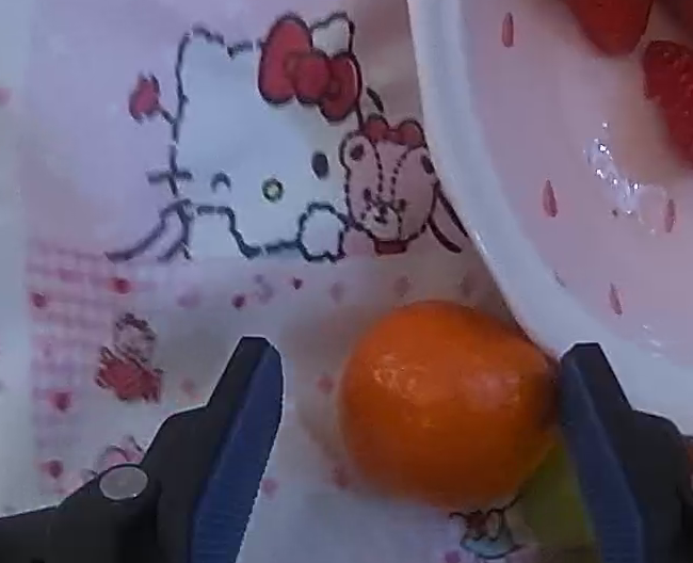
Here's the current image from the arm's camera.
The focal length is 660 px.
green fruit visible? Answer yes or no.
Yes
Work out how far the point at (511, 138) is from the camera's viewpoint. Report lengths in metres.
0.145
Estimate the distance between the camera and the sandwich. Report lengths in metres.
Can't see any sandwich
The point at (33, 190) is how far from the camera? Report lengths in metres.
0.116
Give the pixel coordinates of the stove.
Stove not found
